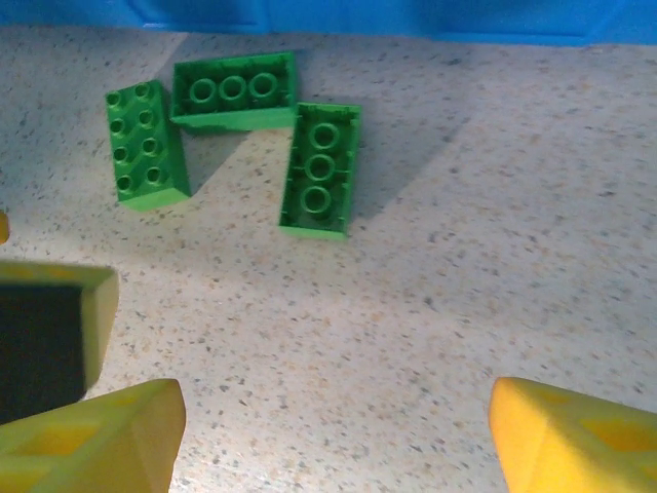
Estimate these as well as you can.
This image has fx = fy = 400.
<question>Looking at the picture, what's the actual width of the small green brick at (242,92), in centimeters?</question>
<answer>roughly 3.7 cm</answer>
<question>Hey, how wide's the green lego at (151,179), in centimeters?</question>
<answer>Around 3.4 cm across.</answer>
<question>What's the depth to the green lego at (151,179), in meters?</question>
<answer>Roughly 0.202 m.</answer>
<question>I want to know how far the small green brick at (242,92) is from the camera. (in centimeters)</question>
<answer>Roughly 20.1 cm from the viewpoint.</answer>
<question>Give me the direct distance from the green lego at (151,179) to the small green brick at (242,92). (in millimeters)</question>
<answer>roughly 63 mm</answer>
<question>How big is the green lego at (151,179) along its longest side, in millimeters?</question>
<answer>64 mm or so.</answer>
